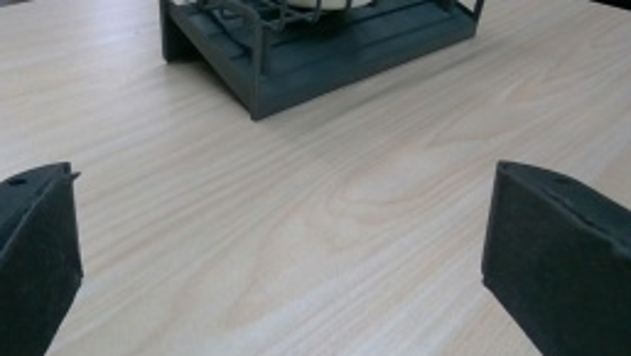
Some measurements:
Question: Estimate depth: the point at (x=165, y=310). Roughly is fine. Don't use digits.
Answer: nineteen centimetres

Question: Of the point at (x=529, y=310) and the basket @ (x=359, y=42), which has the smaller depth?
Answer: the point at (x=529, y=310)

Question: Given the point at (x=146, y=42) and the point at (x=425, y=148), return the one farther from the camera.
Answer: the point at (x=146, y=42)

Question: distance camera the point at (x=470, y=153)
Roughly is fine. Don't use digits.
Answer: thirty centimetres

Question: Which would the camera see as farther away: the point at (x=217, y=313) or the point at (x=77, y=273)?
Answer: the point at (x=217, y=313)

